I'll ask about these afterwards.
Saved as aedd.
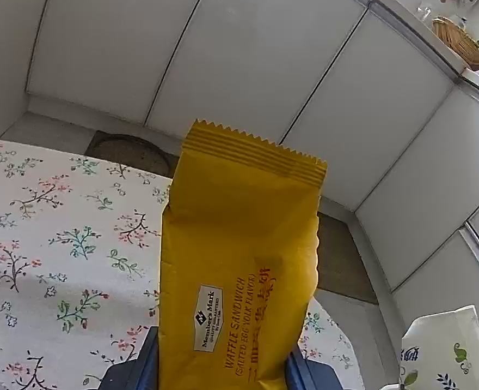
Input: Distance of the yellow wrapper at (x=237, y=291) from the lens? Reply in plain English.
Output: Around 10.1 cm.
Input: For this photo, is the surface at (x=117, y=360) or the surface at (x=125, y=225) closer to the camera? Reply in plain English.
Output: The closer one is the surface at (x=117, y=360).
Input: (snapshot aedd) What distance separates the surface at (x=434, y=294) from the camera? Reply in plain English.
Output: About 76.2 cm.
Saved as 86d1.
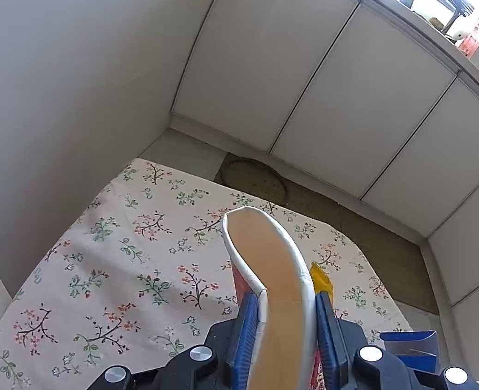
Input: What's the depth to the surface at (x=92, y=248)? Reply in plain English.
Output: 31.0 cm from the camera.
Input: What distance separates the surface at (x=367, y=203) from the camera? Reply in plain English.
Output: I'd estimate 104.8 cm.
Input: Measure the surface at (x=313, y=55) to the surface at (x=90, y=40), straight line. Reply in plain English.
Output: That's roughly 64.2 cm.
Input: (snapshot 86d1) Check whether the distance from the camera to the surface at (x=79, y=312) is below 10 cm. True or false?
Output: false
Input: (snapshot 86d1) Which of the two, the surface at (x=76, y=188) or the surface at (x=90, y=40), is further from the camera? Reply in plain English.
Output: Farther: the surface at (x=76, y=188)
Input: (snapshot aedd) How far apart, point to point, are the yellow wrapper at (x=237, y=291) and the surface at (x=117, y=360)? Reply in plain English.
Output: About 21.3 cm apart.
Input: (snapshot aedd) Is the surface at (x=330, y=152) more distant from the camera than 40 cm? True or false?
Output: true
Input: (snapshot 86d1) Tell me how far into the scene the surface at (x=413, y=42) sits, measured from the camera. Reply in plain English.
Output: It's about 66.6 cm away.
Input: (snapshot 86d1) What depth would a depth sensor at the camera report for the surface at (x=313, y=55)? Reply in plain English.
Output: The camera is 78.3 cm from the surface at (x=313, y=55).
